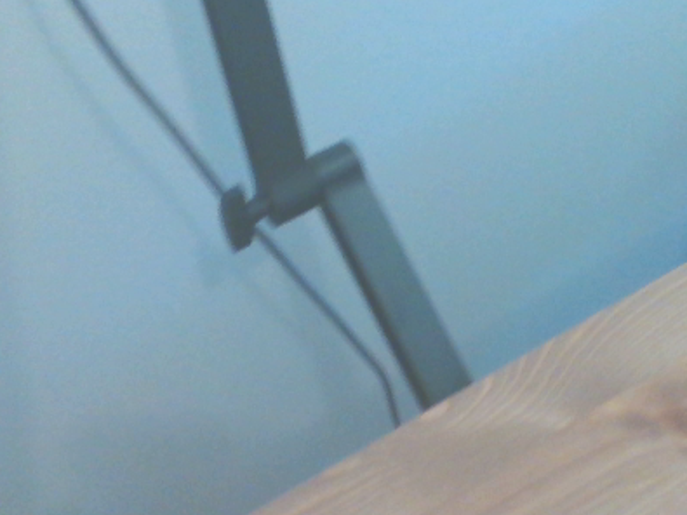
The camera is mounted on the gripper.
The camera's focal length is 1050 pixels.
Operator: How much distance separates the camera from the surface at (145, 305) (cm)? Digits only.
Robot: 69.6
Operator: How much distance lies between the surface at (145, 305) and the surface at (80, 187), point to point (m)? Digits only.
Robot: 0.105
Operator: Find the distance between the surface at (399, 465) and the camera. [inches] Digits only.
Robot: 16.9
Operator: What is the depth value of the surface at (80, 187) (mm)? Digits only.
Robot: 624
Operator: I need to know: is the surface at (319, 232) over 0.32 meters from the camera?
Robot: yes
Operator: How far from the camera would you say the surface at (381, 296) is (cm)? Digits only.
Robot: 51.2
